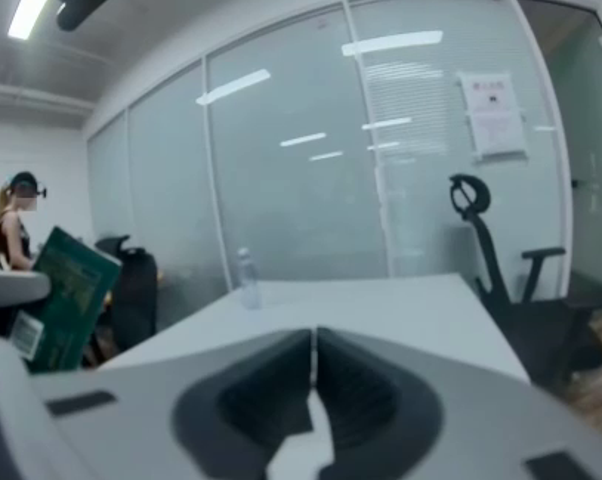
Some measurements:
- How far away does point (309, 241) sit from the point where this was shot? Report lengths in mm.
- 1296 mm
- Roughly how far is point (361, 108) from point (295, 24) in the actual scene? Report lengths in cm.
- 77.4 cm
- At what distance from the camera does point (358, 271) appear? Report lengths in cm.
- 123.0 cm
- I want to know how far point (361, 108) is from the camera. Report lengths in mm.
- 1053 mm
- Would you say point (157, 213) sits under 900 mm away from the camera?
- nope
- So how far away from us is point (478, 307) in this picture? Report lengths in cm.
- 52.2 cm
